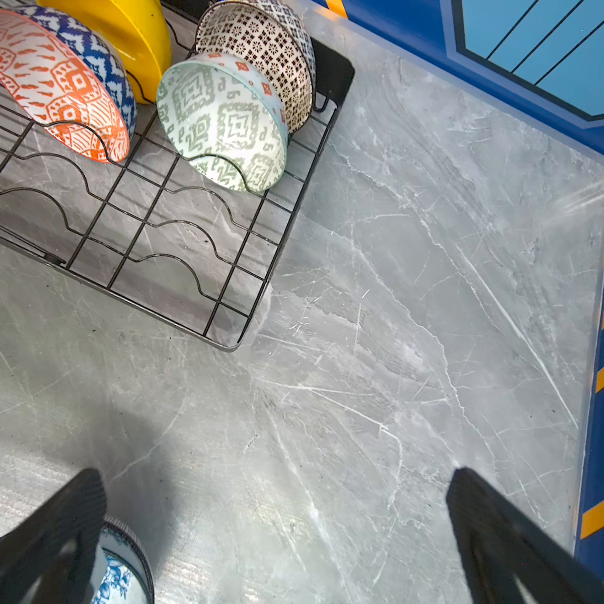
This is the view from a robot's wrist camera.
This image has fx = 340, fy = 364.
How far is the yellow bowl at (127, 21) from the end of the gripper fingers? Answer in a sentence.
The distance separating the yellow bowl at (127, 21) from the fingertips is 318 millimeters.
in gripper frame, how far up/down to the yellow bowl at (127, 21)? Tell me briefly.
You'd move 144 millimeters up.
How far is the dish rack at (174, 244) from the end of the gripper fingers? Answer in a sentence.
The distance separating the dish rack at (174, 244) from the fingertips is 271 millimeters.
